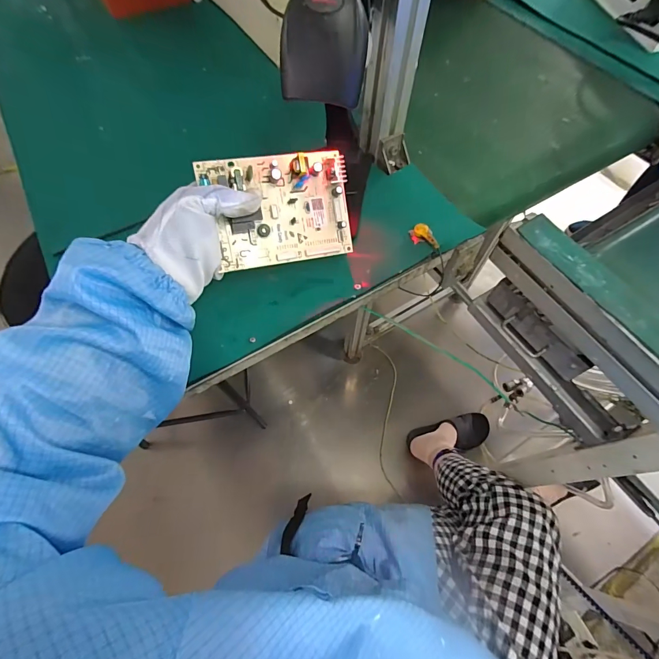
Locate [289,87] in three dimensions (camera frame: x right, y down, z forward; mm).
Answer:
(-33, -204, 307)

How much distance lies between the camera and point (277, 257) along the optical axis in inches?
14.11

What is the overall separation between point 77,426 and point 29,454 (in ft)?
0.111

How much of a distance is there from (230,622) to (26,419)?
0.603 ft

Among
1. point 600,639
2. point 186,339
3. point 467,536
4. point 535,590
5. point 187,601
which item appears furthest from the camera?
point 600,639

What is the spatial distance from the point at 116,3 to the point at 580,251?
85.9 centimetres

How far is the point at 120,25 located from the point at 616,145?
83.6 centimetres

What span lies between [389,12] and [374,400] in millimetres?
947

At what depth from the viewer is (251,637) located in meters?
0.185

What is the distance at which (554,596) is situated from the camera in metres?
0.479

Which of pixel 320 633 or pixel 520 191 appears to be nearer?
pixel 320 633

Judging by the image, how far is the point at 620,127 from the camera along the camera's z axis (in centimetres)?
53.1

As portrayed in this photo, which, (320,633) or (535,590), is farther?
(535,590)

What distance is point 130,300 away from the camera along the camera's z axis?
0.279 meters

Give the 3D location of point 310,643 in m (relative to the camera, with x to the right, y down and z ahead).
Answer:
(-0.011, 0.179, 0.207)

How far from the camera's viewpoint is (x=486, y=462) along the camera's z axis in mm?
1013

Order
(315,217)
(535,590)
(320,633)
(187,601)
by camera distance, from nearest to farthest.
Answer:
1. (187,601)
2. (320,633)
3. (315,217)
4. (535,590)

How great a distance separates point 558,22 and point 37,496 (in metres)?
0.951

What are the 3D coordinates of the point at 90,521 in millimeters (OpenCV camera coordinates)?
(-164, 132, 250)

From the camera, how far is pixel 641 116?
0.537 meters

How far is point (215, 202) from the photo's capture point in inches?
11.85

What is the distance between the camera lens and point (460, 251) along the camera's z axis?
428 millimetres

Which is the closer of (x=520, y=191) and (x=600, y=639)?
(x=520, y=191)
